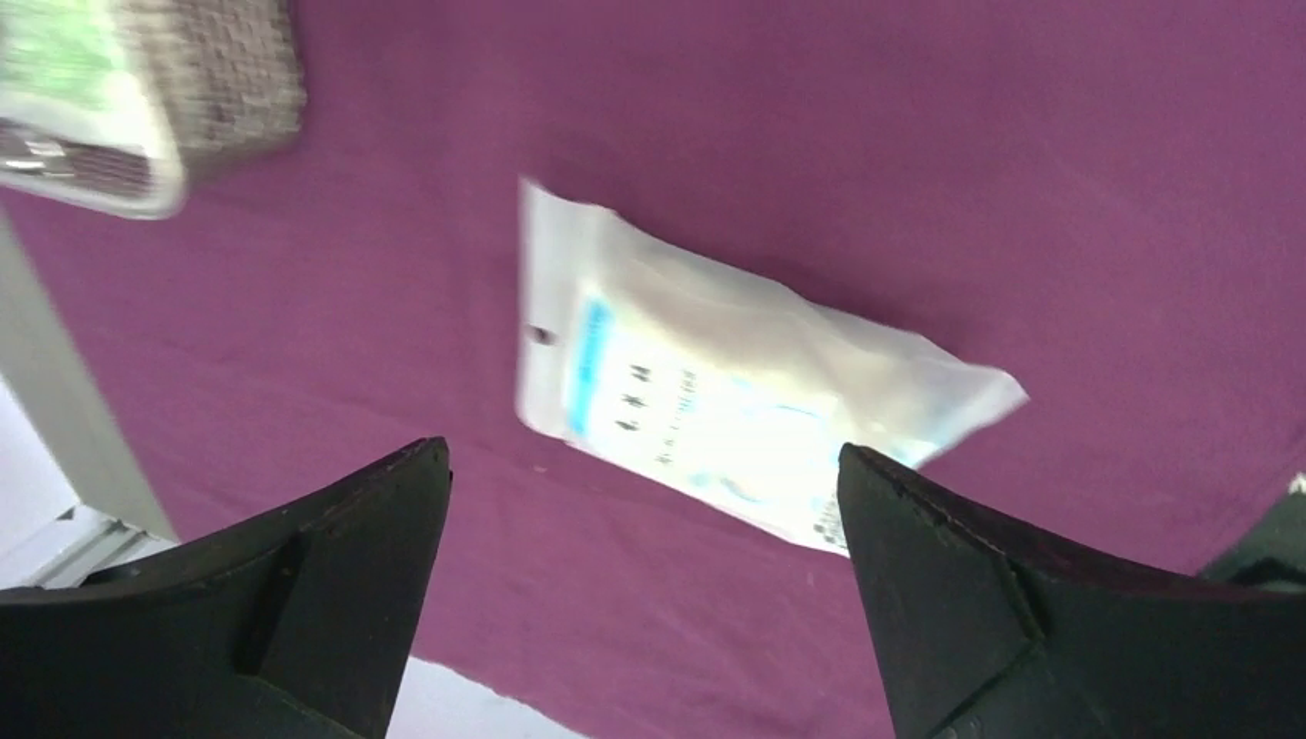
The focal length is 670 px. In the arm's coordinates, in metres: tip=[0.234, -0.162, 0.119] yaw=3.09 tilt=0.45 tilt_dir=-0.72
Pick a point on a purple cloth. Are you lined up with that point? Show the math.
Purple cloth: at (1009, 170)
Where the gripper would land: (746, 275)
Error right in the picture ≈ 0.071 m
Error up in the picture ≈ 0.041 m
Picture right, in the arm's axes = (cos(yaw), sin(yaw)) = (cos(3.09), sin(3.09)) = (-0.999, 0.052)
Picture up, in the arm's axes = (-sin(yaw), cos(yaw)) = (-0.052, -0.999)
Move = error right * picture right + error up * picture up = 0.071 * (-0.999, 0.052) + 0.041 * (-0.052, -0.999) = (-0.073, -0.037) m
Target = tip + move = (0.234, -0.162) + (-0.073, -0.037) = (0.161, -0.199) m
Length of the move = sqrt((-0.073)^2 + (-0.037)^2) = 0.082 m
Lined up (within 0.02 m)? 0.082 >= 0.02, so no
